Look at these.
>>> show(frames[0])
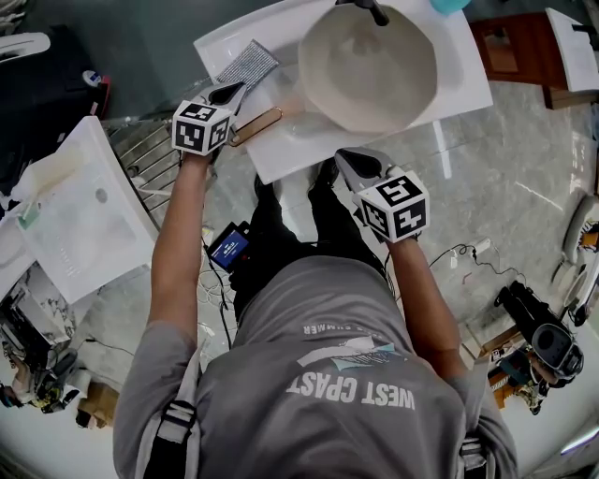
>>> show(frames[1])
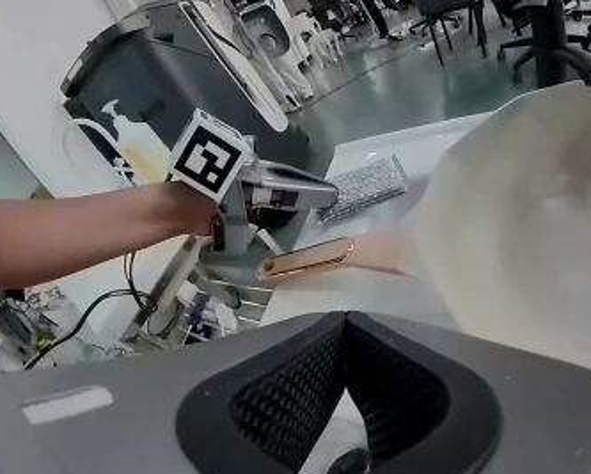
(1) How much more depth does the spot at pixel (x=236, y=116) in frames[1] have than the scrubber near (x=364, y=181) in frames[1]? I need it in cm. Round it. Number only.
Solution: 75
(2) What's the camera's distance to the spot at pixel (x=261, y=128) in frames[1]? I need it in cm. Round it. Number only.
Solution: 123
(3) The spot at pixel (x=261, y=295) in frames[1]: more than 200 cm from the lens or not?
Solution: No.
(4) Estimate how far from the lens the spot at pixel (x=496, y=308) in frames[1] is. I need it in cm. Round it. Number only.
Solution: 19
